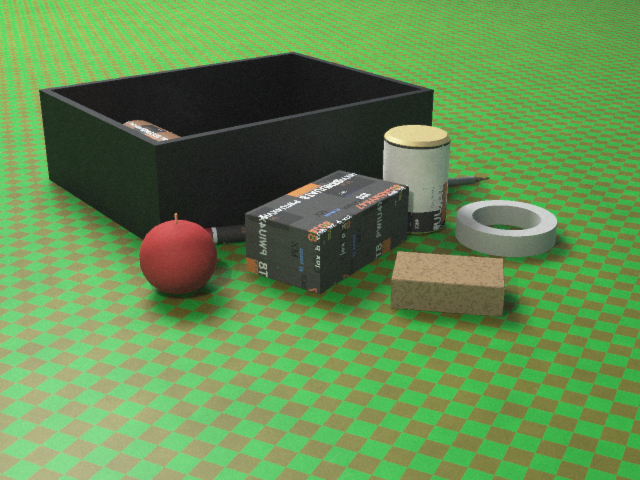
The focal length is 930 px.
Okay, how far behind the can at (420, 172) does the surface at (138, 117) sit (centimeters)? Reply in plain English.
24.4 centimetres farther.
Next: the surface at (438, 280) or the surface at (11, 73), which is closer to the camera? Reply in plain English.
The surface at (438, 280), I think.
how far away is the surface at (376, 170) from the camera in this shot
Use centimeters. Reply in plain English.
The depth is 116.2 centimetres.
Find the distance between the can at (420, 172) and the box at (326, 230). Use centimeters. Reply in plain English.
~17.4 centimetres
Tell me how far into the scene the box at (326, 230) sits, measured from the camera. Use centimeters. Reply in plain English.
The camera is 89.0 centimetres from the box at (326, 230).
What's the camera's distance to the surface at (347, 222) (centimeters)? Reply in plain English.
Around 91.8 centimetres.
